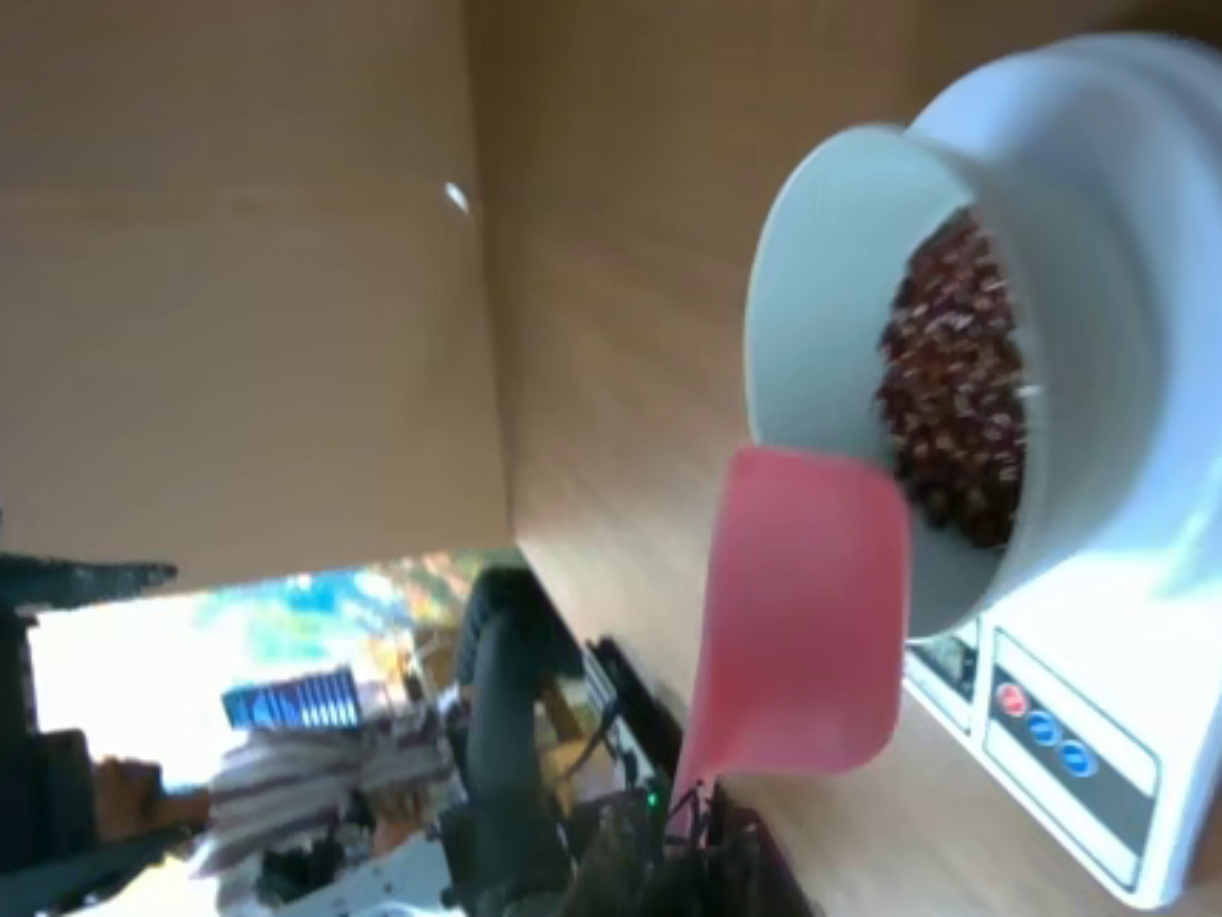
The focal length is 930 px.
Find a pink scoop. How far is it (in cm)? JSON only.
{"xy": [798, 698], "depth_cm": 11.1}
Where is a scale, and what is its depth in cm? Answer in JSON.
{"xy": [1089, 687], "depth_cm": 25.8}
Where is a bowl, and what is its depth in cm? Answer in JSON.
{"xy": [866, 198], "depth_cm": 23.8}
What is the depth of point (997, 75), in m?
0.23
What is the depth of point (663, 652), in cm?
66.3
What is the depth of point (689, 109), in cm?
47.8
